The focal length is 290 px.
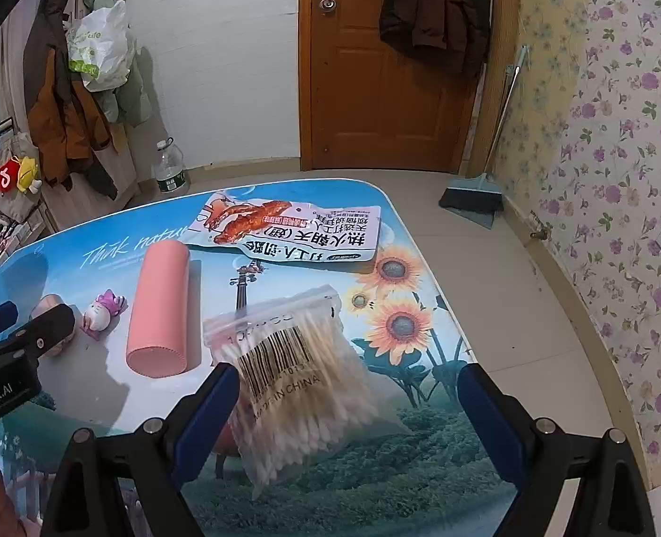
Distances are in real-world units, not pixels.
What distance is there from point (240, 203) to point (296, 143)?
4.302 ft

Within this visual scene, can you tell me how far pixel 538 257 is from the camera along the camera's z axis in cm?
98.0

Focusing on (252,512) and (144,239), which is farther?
(144,239)

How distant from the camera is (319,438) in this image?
101 mm

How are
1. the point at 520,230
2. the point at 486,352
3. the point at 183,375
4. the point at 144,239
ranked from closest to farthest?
the point at 183,375, the point at 144,239, the point at 486,352, the point at 520,230

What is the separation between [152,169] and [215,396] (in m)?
1.765

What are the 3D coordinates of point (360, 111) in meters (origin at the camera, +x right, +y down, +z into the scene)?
(0.140, -0.784, 1.285)

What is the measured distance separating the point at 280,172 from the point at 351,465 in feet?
5.064

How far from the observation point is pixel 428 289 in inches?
7.08

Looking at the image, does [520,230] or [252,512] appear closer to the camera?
[252,512]

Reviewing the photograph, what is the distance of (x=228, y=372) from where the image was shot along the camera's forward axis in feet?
0.319

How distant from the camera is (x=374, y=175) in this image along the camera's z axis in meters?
1.468

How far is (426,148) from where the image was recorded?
4.708ft

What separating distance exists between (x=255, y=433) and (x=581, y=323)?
112.0cm

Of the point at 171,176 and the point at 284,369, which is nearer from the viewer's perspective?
the point at 284,369

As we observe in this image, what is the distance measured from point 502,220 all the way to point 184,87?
170.8cm

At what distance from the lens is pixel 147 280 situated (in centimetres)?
14.9

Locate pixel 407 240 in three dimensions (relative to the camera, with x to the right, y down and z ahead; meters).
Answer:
(0.059, -0.022, 0.216)

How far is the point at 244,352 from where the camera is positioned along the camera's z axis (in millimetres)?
130

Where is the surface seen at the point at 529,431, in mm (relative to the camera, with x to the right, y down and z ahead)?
(54, 44, 55)

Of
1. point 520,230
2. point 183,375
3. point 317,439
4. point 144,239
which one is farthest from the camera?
point 520,230

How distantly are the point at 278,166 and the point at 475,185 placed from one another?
1.003 metres

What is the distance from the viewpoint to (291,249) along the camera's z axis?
0.201m
